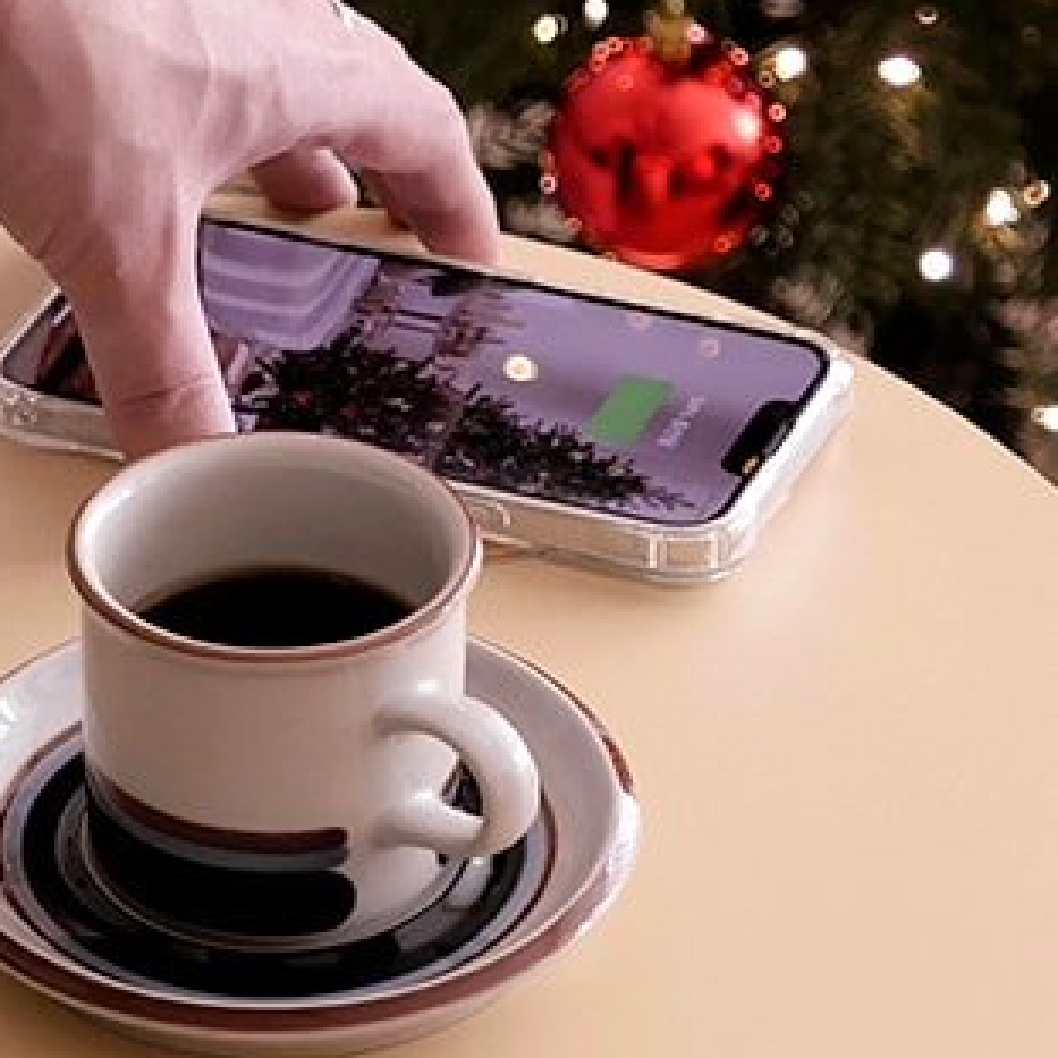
**How far does the camera sit from the smartphone at <488, 392>, in cm? Roughly is fine. Number only.**
91

**In terms of distance to the camera, which is greater: the clear phone case at <484, 491> or the saucer at <253, 995>?**
clear phone case

**Let me know whether the white ceramic mug at <287, 692> exceeds 4 centimetres in width. Answer yes or no.**
Yes

**Quick one: depth of the white ceramic mug at <287, 692>, in cm? Roughly is fine. Number only.**
74

**Determine the distance from the white ceramic mug at <287, 692> to the smartphone at <488, 392>. [cm] Roughly is fine. Number only.**
18

